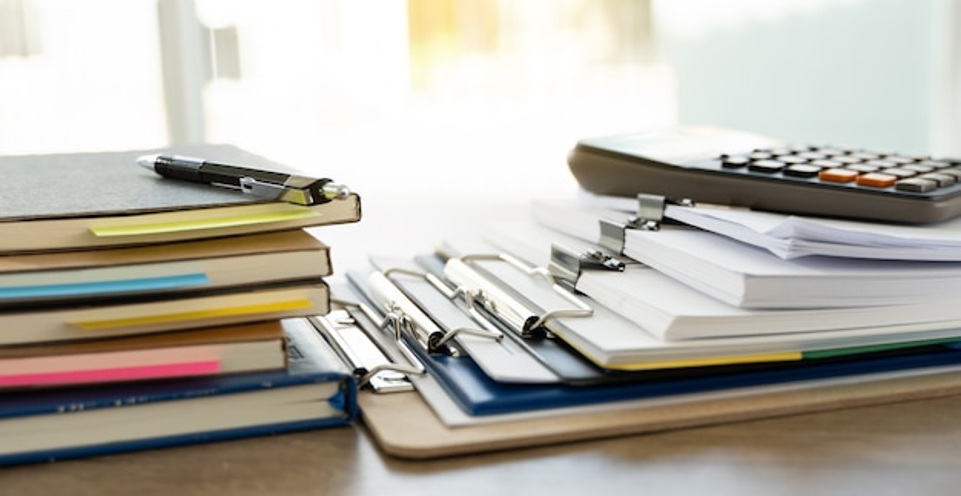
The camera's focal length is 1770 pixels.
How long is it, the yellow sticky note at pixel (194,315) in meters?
approx. 0.076 m
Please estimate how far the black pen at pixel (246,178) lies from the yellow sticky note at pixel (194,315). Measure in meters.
approx. 0.059 m
